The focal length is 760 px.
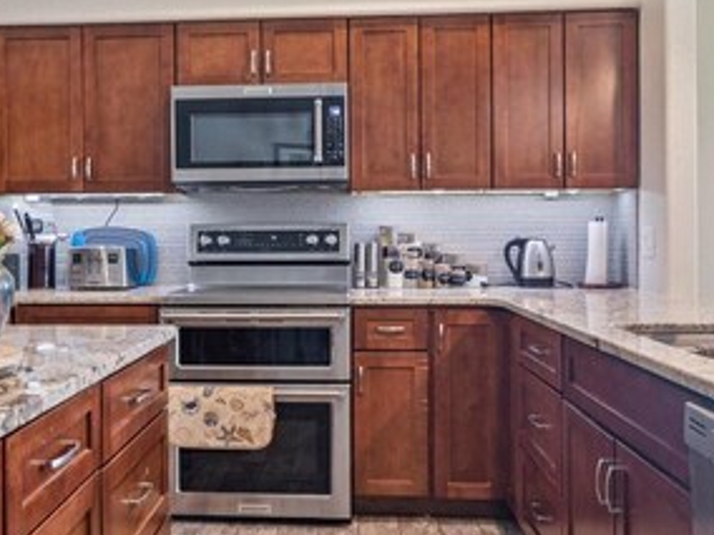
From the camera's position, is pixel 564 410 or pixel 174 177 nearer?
pixel 564 410

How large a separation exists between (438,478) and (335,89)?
1.68 m

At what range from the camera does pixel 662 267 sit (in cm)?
327

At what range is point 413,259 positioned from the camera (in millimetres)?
3606

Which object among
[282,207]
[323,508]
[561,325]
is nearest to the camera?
[561,325]

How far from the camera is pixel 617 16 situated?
3.43 metres

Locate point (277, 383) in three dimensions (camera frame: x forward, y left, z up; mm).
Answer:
(3058, 325, -459)

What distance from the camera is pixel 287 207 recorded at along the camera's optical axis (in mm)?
3707

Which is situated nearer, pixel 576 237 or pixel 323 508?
pixel 323 508

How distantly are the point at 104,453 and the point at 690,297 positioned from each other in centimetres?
229

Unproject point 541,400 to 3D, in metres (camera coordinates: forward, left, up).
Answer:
(2.57, -0.59, -0.43)

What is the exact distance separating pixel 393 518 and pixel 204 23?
2.31 m

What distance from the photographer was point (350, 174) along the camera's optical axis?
3405 mm

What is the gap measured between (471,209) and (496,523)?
142 centimetres

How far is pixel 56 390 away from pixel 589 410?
1372mm

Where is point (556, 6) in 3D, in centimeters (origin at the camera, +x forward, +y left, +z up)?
(341, -87, 115)

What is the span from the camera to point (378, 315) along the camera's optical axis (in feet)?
10.2

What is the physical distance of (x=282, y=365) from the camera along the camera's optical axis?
3.07 metres

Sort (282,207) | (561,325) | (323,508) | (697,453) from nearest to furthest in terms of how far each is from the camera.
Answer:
(697,453), (561,325), (323,508), (282,207)

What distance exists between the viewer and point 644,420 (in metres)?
1.63

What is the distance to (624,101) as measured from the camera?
11.3 feet

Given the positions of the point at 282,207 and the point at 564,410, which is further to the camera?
the point at 282,207

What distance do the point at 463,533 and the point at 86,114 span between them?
95.6 inches
